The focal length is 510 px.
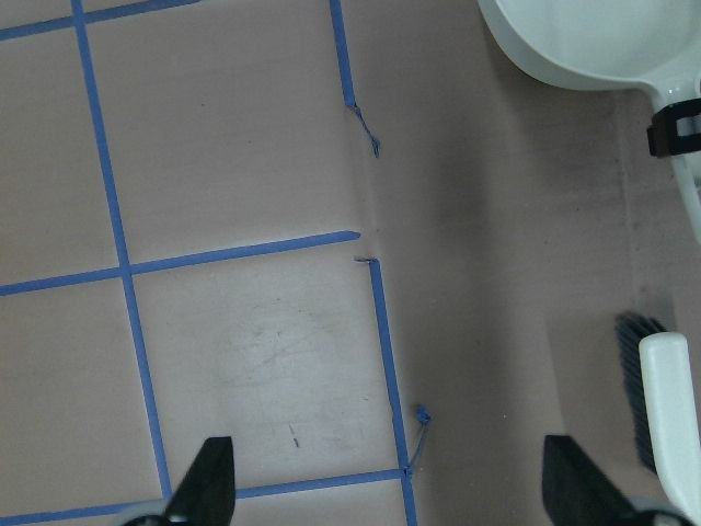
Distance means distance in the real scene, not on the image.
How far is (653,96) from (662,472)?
0.314 meters

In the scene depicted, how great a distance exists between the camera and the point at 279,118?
18.77 inches

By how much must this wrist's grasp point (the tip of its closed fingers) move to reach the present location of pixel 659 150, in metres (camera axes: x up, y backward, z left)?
(0.129, -0.156, -0.179)

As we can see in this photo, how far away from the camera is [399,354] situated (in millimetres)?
490

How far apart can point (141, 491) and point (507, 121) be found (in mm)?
509

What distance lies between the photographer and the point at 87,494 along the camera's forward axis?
0.515m

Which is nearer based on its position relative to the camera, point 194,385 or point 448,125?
point 448,125

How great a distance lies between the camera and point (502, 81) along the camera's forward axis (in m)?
0.465

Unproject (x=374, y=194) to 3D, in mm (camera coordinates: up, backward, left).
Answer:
(67, -479, -20)

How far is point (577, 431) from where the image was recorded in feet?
1.603

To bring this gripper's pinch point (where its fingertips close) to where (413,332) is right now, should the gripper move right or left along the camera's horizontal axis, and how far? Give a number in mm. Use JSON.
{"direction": "right", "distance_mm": 45}

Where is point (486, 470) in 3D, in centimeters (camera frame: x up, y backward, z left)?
(-20.0, -49.5, -13.0)

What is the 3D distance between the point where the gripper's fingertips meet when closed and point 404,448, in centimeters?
36.0

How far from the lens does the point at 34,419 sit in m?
0.511

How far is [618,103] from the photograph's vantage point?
462 mm

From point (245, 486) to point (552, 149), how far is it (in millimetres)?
439

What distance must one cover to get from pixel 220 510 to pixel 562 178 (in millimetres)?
432

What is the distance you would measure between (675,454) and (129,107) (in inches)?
22.81

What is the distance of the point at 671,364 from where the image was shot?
423 millimetres

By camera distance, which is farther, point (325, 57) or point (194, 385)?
point (194, 385)

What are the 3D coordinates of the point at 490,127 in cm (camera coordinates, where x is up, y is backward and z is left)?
(12.7, -46.9, -12.6)

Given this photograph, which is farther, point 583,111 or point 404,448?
point 404,448

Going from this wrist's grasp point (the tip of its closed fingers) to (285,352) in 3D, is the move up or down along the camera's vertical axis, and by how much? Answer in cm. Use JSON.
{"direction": "down", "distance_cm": 2.7}

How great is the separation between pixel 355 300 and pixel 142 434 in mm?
253

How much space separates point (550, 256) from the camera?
1.561 ft
